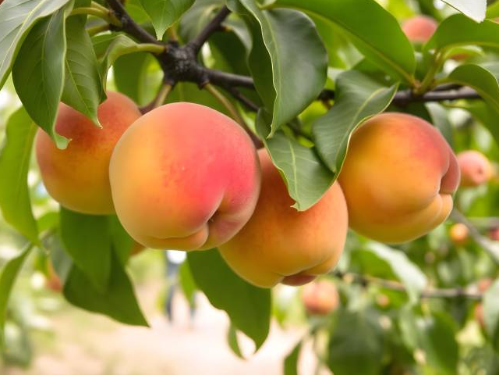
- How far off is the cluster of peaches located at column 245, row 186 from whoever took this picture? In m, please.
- approximately 0.417 metres
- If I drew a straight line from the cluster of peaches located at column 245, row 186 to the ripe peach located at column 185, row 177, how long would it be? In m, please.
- approximately 0.033 metres
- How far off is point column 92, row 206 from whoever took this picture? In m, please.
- approximately 0.449 metres
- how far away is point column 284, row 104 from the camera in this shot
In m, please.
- approximately 0.442 metres
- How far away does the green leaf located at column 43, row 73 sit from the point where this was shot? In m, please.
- approximately 0.402 metres
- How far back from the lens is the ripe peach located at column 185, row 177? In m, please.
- approximately 0.400 metres
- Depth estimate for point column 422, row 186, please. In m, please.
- approximately 0.445 metres
